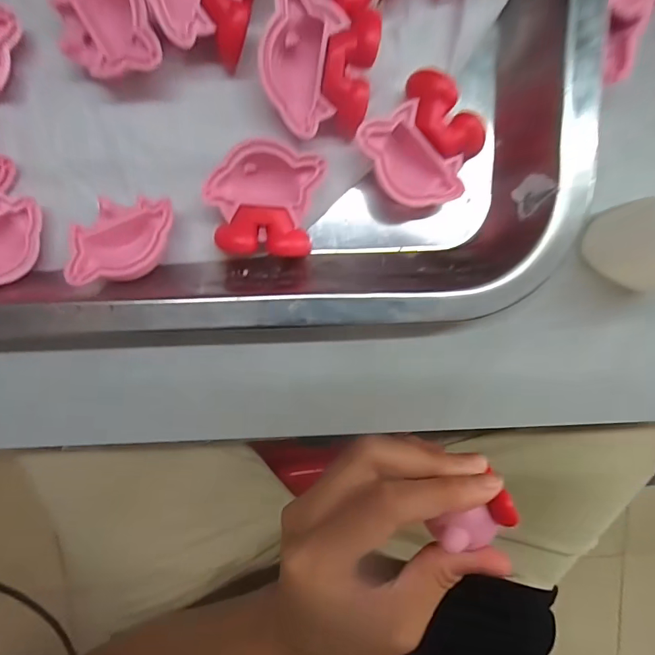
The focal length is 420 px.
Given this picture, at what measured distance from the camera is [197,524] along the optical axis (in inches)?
12.12

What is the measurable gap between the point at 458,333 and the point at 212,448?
23.6 cm

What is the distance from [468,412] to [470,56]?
124mm

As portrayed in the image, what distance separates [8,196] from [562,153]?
0.580 ft

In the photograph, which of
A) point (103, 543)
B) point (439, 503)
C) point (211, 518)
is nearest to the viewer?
point (439, 503)

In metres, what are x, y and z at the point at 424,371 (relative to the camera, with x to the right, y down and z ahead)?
(0.037, 0.018, 0.163)

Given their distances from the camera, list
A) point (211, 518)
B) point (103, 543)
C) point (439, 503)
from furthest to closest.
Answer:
1. point (211, 518)
2. point (103, 543)
3. point (439, 503)

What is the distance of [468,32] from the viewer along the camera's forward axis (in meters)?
0.15

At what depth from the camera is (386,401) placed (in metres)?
0.16

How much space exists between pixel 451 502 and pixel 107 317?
14.1cm

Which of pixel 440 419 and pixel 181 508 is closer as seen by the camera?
pixel 440 419

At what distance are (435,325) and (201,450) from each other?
0.765 ft

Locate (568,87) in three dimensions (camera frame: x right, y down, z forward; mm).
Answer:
(72, -71, 136)

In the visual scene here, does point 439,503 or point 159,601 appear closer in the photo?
point 439,503

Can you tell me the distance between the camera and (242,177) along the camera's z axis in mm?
139

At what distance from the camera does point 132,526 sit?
28.8 cm

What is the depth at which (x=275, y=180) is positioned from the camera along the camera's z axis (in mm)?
142

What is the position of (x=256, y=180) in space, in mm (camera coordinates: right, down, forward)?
(-23, -47, 140)

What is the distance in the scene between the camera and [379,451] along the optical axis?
0.544 feet

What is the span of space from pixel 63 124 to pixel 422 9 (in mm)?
123

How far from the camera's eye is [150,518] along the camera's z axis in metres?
0.29

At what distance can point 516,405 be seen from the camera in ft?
0.53
